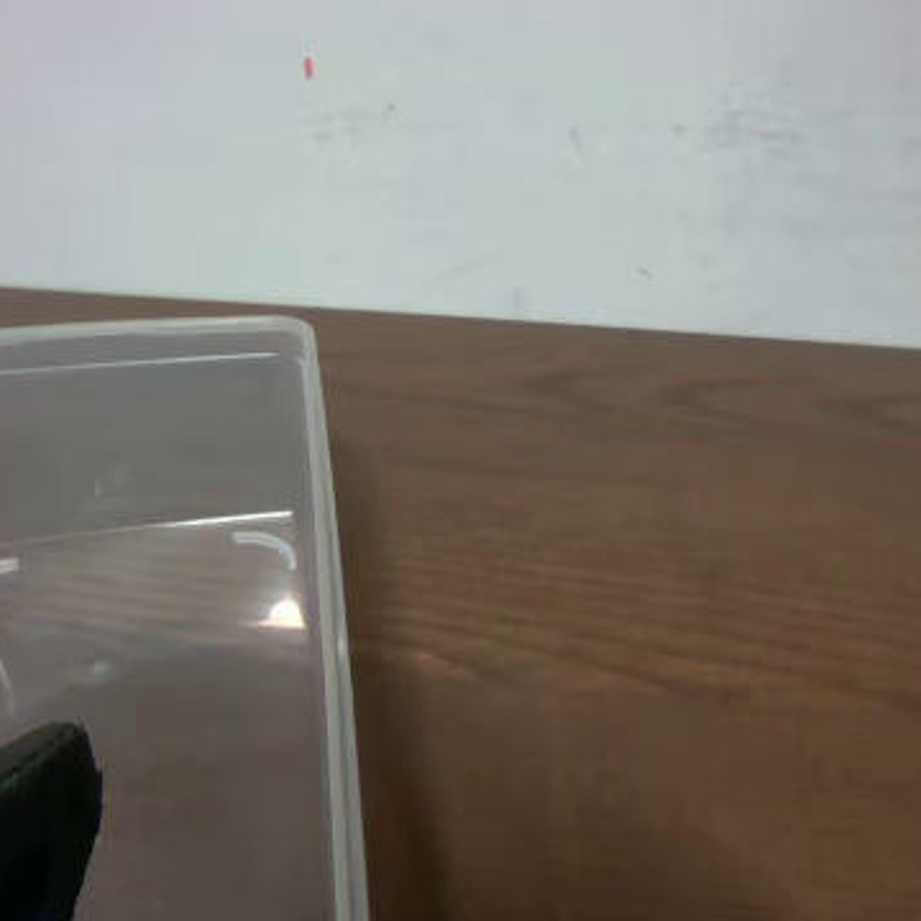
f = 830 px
(1) How far should you strafe to line up with the container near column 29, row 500? Measure in centimeters.
Solution: Something like 23.7 cm left.
(2) After going 40 cm forward, am I still short of the container? Return a boolean.
Solution: false
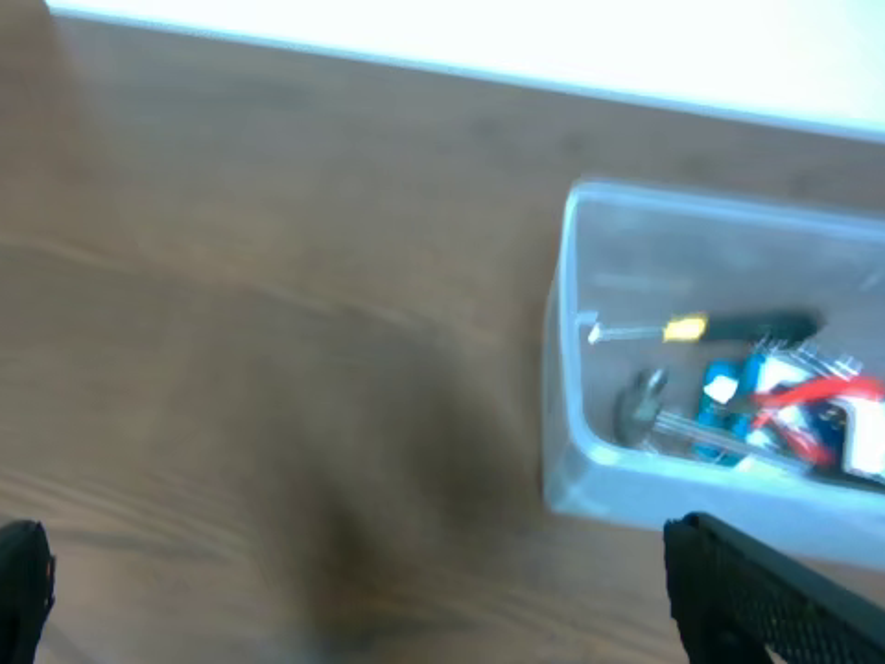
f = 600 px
(3) How far should you strafe to line up with the container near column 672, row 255? Measure in centimeters.
Solution: Something like 19.9 cm right.
(4) After going 50 cm forward, am I still short of the container? Return a boolean.
Solution: false
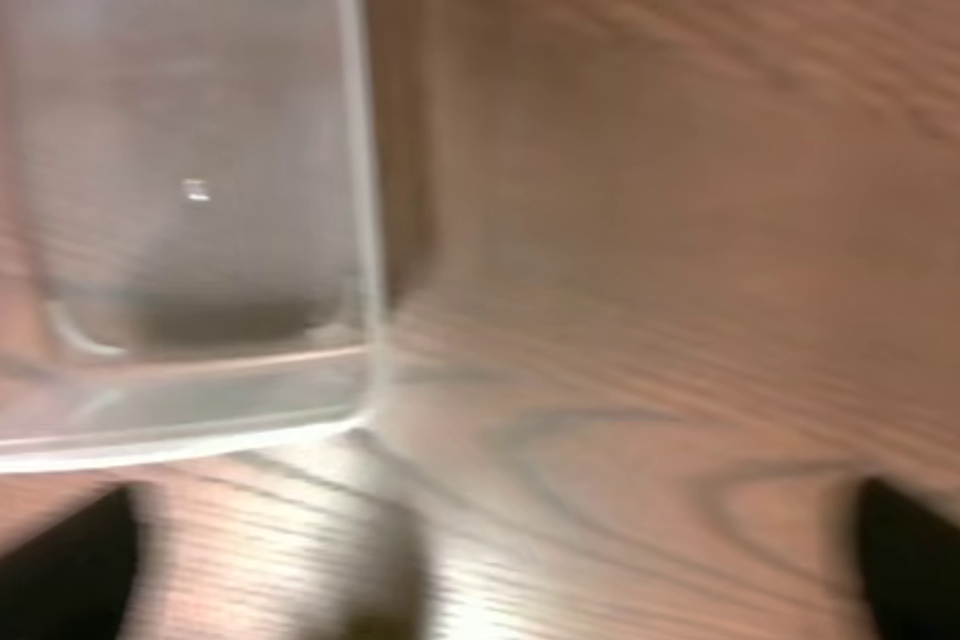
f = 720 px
(5) How far should you strafe to line up with the container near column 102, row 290? Measure in centimeters.
Solution: Something like 20.4 cm left.
(6) After going 9 cm forward, am I still short of the container? Return a boolean.
Solution: true
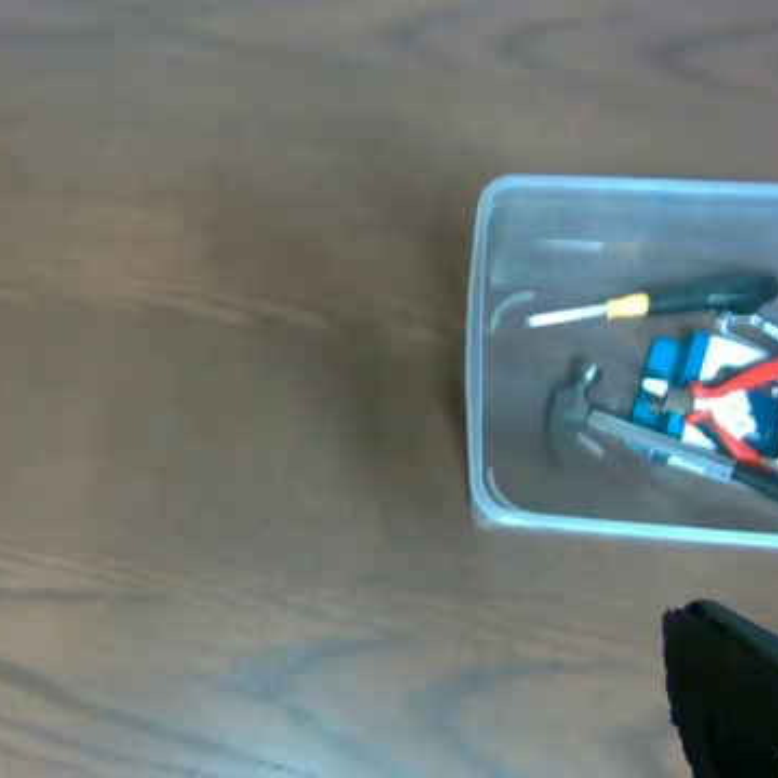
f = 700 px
(7) How far should you strafe to line up with the black-handled screwdriver near column 733, row 292? Measure in centimeters.
Solution: Something like 24.5 cm right.
(8) After going 50 cm forward, am I still short of the black-handled screwdriver near column 733, row 292? Return a boolean.
Solution: false
